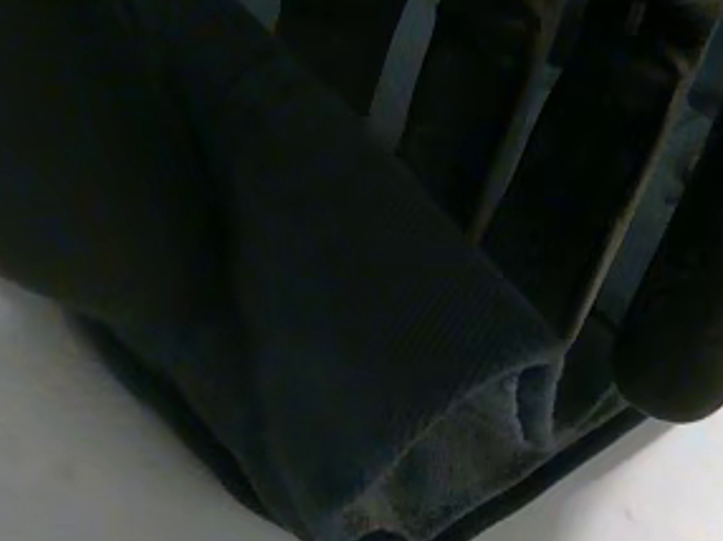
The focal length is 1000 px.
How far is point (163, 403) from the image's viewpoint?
139mm

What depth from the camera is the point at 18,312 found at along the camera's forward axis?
139 mm

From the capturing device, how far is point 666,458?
0.19 meters

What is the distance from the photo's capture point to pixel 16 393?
13.0cm

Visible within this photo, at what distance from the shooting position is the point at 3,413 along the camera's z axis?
0.13 meters

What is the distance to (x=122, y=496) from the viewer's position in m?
0.13

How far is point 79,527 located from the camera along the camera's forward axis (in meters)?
0.12
